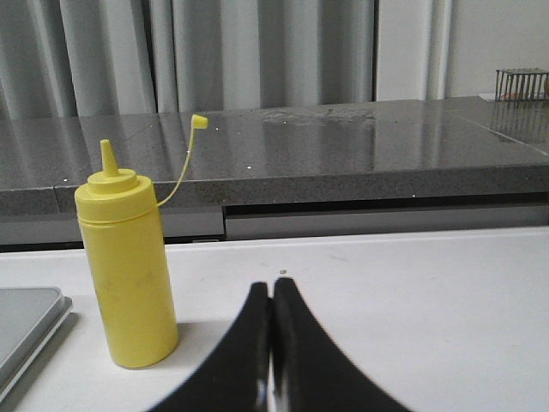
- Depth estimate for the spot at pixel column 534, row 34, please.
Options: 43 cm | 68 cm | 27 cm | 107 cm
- 107 cm
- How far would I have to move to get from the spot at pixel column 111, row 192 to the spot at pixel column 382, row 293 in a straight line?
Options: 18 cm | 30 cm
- 30 cm
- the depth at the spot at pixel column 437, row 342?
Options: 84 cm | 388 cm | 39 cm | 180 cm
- 39 cm
